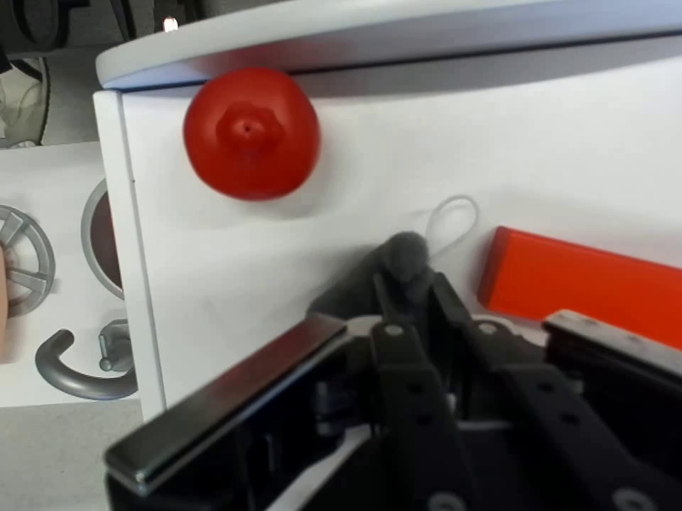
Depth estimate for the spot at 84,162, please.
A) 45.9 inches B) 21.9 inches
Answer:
B
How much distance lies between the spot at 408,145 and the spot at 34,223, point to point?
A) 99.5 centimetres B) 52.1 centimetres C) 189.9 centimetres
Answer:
B
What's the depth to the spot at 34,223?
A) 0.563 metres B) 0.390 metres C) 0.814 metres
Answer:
A
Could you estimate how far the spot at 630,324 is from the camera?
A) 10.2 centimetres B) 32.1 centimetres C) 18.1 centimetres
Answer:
C
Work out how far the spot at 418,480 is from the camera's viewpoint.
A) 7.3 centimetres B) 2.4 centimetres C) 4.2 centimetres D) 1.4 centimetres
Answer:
A
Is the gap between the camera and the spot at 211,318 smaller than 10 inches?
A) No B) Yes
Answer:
B
